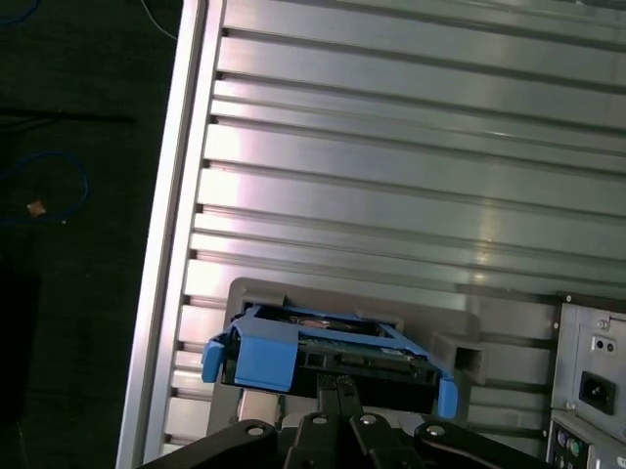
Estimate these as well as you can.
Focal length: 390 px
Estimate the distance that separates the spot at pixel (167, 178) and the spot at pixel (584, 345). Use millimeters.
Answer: About 378 millimeters.
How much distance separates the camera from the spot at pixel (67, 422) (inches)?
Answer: The spot at pixel (67, 422) sits about 43.8 inches away.
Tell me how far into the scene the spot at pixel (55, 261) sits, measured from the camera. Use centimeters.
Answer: It's roughly 112.6 centimeters from the lens.
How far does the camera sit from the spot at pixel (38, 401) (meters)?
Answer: Close to 1.110 meters.
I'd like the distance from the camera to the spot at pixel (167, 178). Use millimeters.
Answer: Depth: 332 millimeters.
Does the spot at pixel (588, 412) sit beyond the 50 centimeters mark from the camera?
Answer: No.
